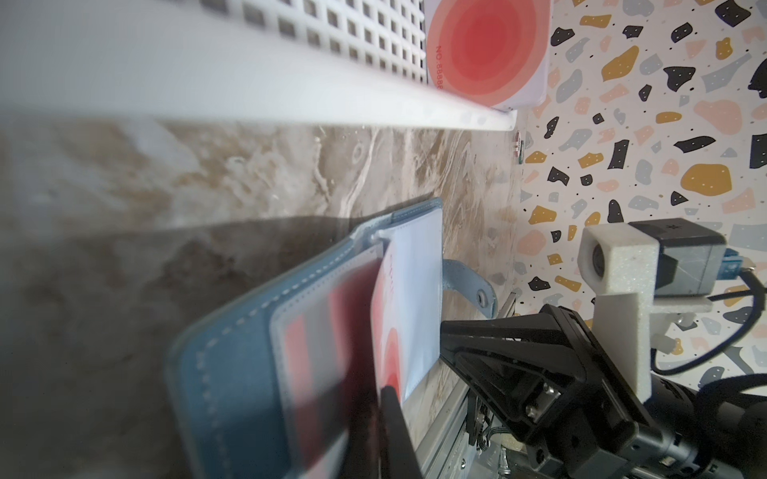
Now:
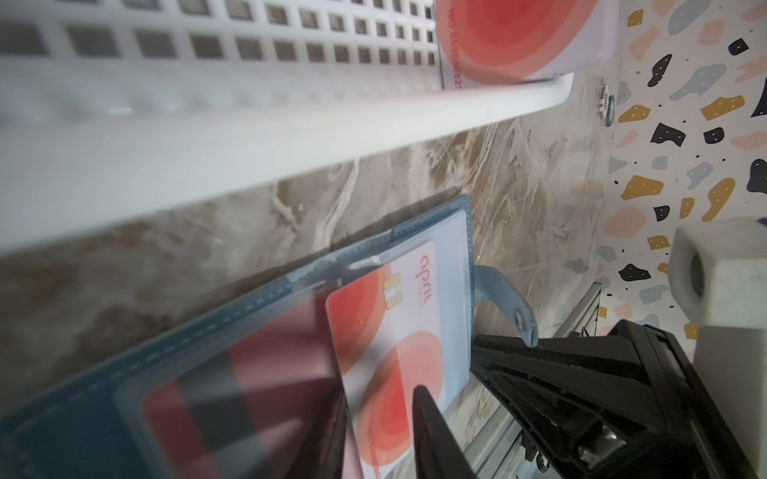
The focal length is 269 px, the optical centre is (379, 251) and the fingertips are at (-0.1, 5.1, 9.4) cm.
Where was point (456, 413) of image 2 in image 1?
[423, 392]
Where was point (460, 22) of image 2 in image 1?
[445, 57]
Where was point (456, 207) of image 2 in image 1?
[434, 205]
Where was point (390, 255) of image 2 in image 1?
[394, 233]
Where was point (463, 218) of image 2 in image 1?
[440, 214]
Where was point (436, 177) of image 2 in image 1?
[419, 177]
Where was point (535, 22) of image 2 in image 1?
[499, 68]
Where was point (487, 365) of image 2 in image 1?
[453, 348]
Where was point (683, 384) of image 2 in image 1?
[589, 345]
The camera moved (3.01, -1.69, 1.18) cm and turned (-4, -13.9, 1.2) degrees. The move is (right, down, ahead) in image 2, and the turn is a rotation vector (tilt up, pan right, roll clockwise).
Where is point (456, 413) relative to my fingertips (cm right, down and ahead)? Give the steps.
Match in image 1: (423, 392)
Lens distortion: small
Corrected for the turn = (423, 392) rotated by (4, 13.9, -1.2) degrees = (494, 376)
Shift in x = 494 − 456 = 38 px
Pixels from centre = 494 − 379 = 115 px
Depth = (focal length × move right − pixels from centre × move ahead) ÷ shift = (269 × 3.01 − 115 × 1.18) ÷ 38 = (809.69 − 135.7) ÷ 38 = 673.99 ÷ 38 = 17.7 cm
Right of the camera ≈ 5.1 cm
Down from the camera ≈ 9.9 cm
Offset = (right, down, depth) − fingertips = (5.1, 9.9, 17.7) − (-0.1, 5.1, 9.4) = (5.2, 4.8, 8.3) cm
Between the fingers? no
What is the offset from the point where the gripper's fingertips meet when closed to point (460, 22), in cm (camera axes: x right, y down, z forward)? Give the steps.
Match in image 1: (445, 57)
Lens distortion: small
Corrected for the turn = (445, 57) rotated by (4, 13.9, -1.2) degrees = (522, 3)
Shift in x = 522 − 460 = 62 px
Pixels from centre = 522 − 379 = 143 px
Depth = (focal length × move right − pixels from centre × move ahead) ÷ shift = (269 × 3.01 − 143 × 1.18) ÷ 62 = (809.69 − 168.74) ÷ 62 = 640.95 ÷ 62 = 10.3 cm
Right of the camera ≈ 3.1 cm
Down from the camera ≈ -8.2 cm
Offset = (right, down, depth) − fingertips = (3.1, -8.2, 10.3) − (-0.1, 5.1, 9.4) = (3.2, -13.3, 0.9) cm
Between the fingers? no
